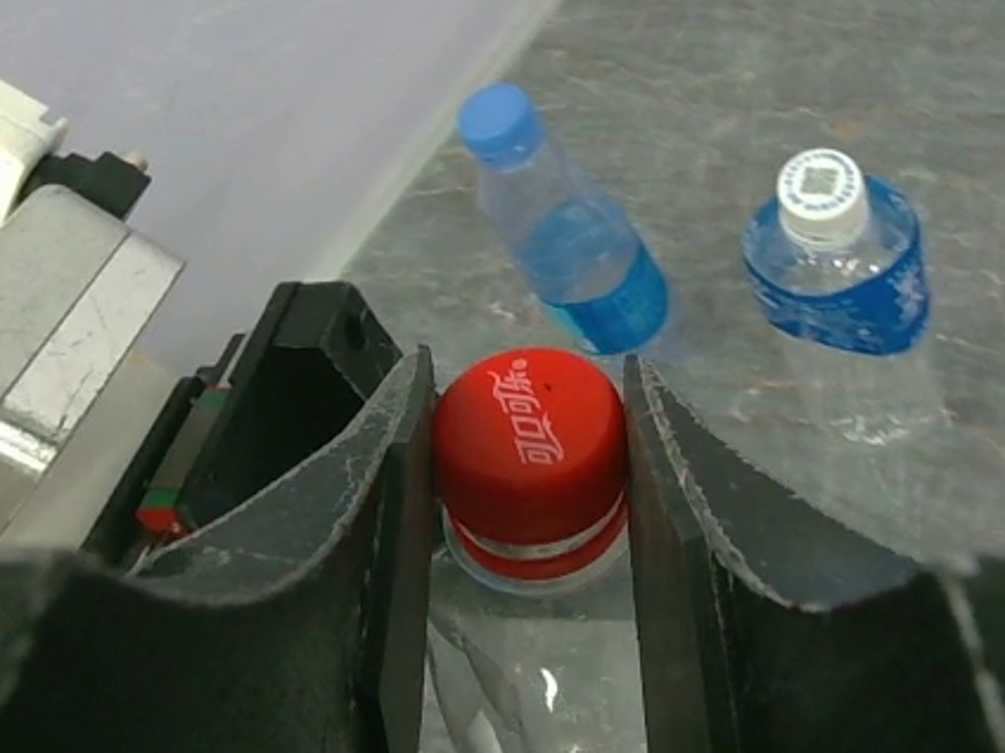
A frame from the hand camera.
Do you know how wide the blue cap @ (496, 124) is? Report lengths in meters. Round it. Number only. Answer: 0.03
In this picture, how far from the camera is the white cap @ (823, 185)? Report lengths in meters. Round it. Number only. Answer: 0.33
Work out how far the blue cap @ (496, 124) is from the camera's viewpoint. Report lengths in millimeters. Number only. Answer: 381
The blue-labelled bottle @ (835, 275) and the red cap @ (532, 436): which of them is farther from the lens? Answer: blue-labelled bottle
